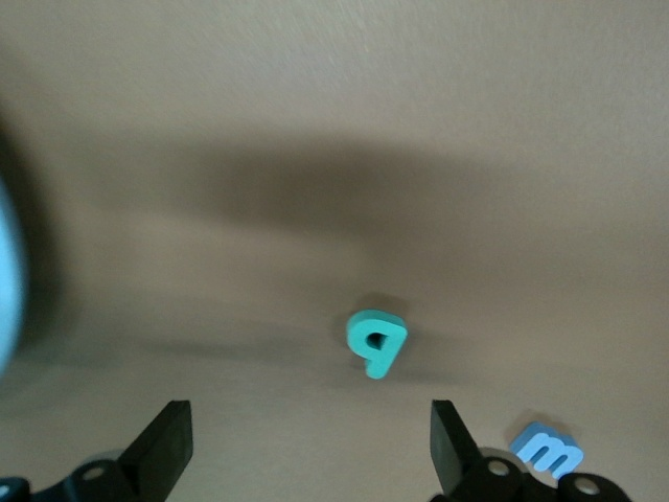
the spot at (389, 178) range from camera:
16.4cm
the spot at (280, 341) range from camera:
19.2cm
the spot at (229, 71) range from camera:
14.7cm
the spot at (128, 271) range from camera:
17.5cm
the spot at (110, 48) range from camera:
14.3cm
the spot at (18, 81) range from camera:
14.5cm
